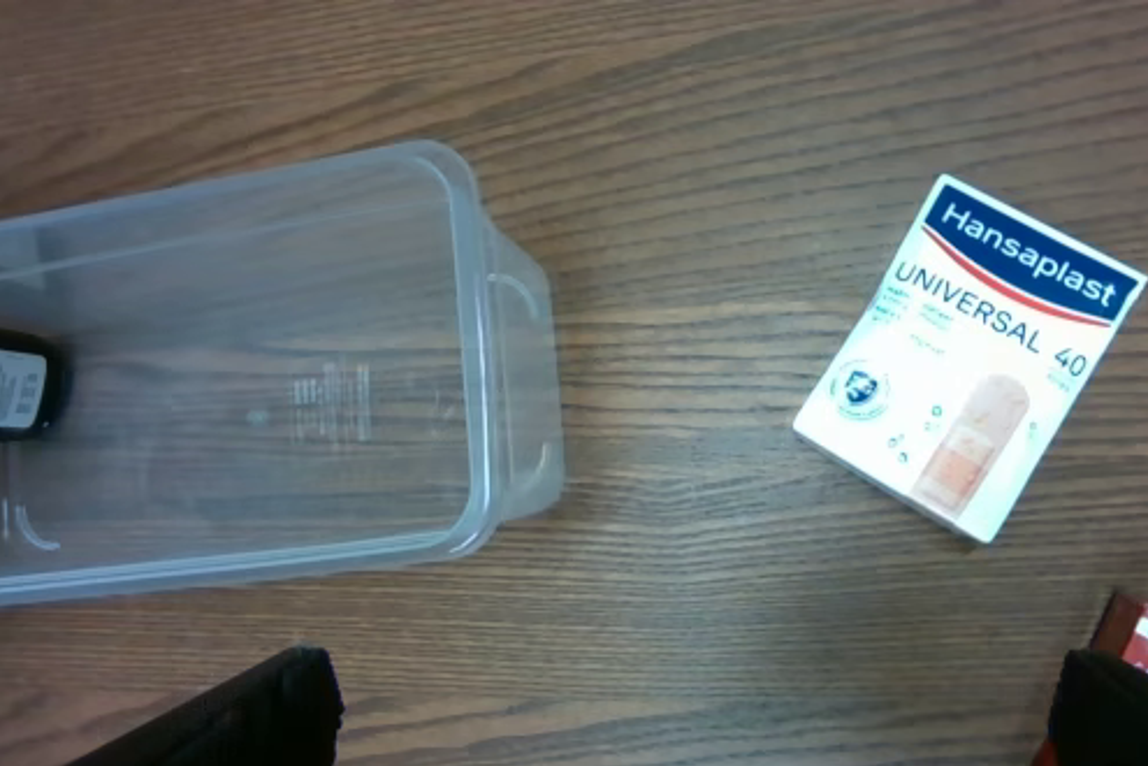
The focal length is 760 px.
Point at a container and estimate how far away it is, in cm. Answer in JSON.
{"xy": [291, 312], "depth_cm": 35.6}
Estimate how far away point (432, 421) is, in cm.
33.7
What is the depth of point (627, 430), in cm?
32.1
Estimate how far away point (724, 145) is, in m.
0.322
